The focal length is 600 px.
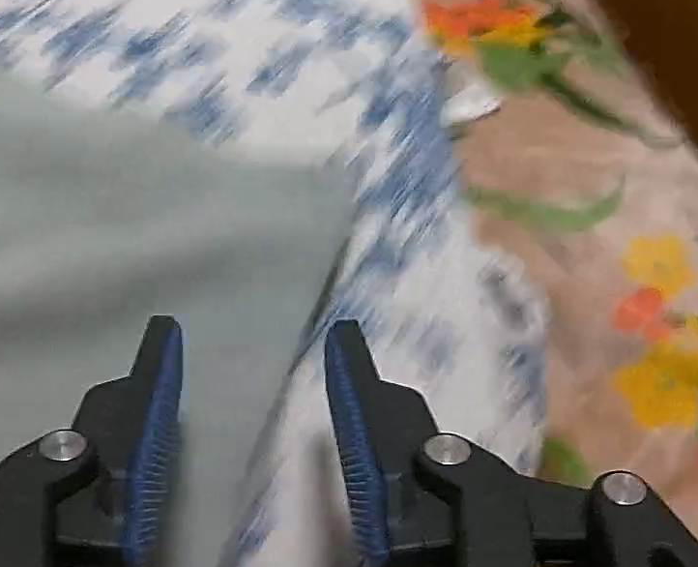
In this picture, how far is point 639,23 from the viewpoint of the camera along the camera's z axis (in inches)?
54.59

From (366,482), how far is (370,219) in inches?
4.74

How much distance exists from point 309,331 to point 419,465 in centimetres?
8.9

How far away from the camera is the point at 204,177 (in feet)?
0.639

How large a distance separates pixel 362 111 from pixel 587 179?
0.441m

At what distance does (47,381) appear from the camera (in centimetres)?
14.8

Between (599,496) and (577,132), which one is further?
(577,132)

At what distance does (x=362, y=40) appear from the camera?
0.246m

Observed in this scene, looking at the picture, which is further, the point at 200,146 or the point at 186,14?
the point at 186,14

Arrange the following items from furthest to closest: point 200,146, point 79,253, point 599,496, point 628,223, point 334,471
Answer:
point 628,223, point 200,146, point 79,253, point 334,471, point 599,496

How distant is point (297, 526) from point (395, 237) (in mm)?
94

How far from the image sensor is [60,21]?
0.241 m

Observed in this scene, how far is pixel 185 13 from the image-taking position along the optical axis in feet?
0.815

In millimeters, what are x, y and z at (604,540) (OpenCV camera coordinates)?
(34, 34, 68)

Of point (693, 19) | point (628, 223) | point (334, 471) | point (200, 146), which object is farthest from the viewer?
point (693, 19)

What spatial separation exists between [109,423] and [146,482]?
1.2cm

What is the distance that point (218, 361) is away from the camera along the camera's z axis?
157 mm

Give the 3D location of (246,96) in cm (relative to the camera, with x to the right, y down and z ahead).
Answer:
(-3.9, -7.2, 22.0)

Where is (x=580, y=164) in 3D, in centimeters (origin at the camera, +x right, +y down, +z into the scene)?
(25.0, -11.6, 59.5)

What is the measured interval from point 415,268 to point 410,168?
4.2cm

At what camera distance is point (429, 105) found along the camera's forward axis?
0.226 meters

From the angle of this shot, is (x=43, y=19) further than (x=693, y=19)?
No

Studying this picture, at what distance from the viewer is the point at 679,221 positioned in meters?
0.562
